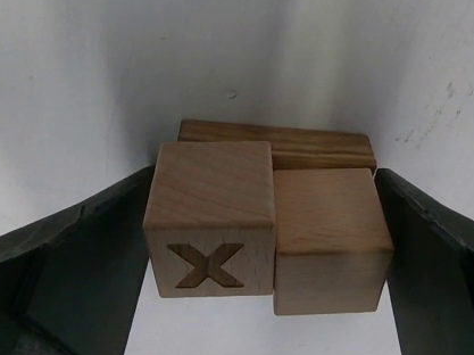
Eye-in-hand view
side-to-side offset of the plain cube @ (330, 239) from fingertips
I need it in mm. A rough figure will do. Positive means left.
-18
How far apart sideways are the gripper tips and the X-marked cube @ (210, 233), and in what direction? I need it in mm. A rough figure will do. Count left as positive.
+11
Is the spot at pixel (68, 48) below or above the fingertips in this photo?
above
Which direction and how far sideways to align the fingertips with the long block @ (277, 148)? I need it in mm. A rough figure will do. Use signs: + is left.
-4
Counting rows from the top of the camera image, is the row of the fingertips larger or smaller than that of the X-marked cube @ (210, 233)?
smaller
